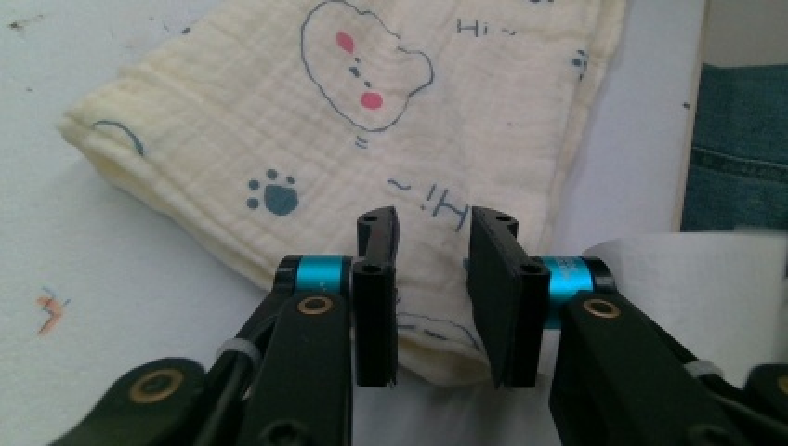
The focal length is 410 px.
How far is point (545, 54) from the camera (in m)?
0.171
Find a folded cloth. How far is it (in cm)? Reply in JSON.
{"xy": [372, 140], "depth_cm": 14.1}
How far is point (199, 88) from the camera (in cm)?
12.7
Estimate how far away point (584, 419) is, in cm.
6.5
